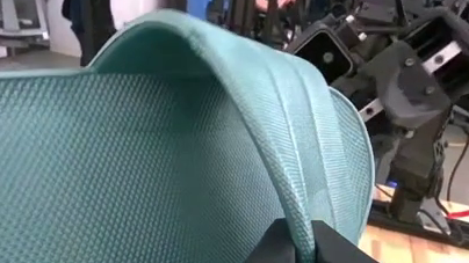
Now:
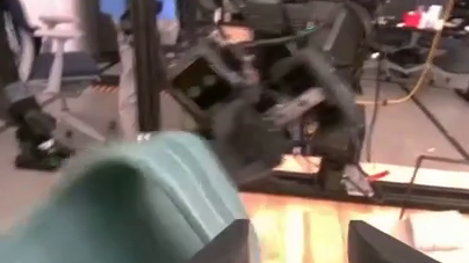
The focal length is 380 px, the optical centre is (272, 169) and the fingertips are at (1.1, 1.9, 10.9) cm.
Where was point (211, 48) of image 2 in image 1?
[330, 27]
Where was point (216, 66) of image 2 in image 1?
[337, 42]
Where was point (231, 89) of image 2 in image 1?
[351, 65]
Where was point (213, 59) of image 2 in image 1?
[333, 36]
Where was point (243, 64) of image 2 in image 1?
[357, 45]
